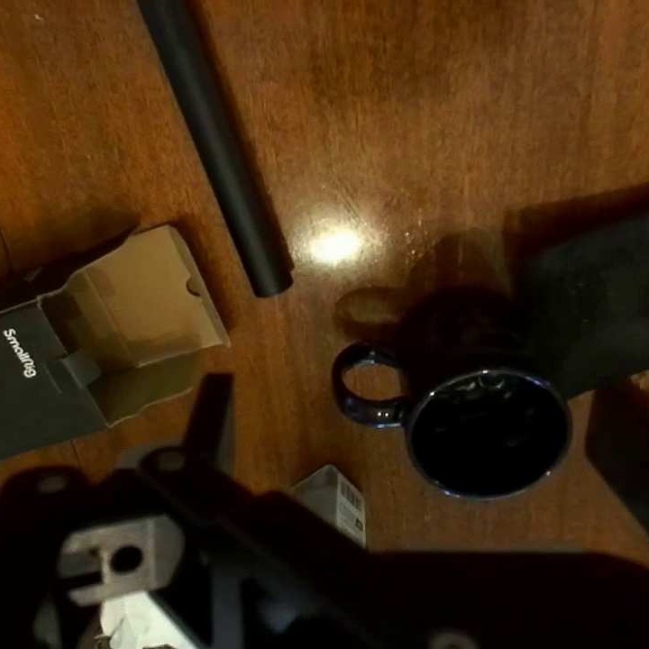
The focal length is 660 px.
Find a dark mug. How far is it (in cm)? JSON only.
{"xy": [481, 415], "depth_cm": 37.3}
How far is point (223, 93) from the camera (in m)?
0.359
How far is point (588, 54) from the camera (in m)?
0.338
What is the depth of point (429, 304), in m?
0.399
